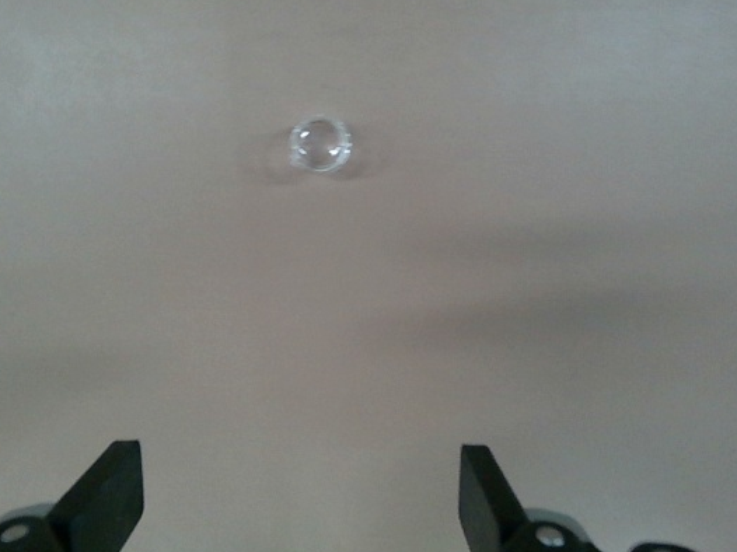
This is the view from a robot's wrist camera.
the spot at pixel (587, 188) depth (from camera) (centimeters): 53
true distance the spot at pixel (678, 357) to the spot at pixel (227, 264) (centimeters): 47
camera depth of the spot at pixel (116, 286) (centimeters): 51
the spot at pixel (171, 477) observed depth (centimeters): 57
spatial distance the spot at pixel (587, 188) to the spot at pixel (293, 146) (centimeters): 28
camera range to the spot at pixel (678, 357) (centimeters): 58
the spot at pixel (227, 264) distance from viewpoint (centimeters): 51
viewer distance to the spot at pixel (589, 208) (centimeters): 53
